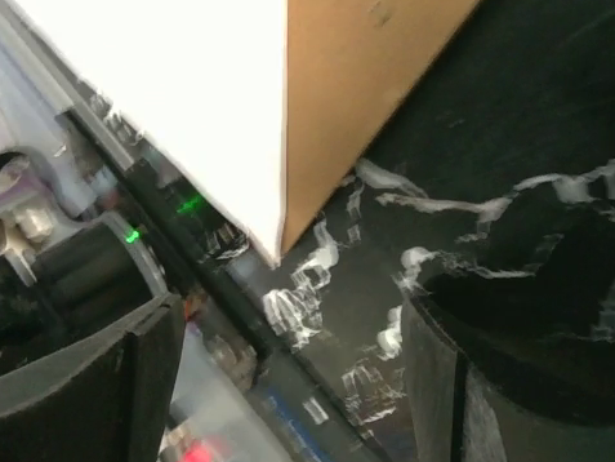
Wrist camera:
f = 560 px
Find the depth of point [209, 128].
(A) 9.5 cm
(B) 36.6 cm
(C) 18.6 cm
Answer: C
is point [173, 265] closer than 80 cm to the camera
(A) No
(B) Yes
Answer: B
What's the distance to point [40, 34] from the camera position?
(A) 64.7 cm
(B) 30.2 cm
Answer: B
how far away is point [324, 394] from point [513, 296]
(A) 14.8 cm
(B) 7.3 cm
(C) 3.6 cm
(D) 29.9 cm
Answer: A
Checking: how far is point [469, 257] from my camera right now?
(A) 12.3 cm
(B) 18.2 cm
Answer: A
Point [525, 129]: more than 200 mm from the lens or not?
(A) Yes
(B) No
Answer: B
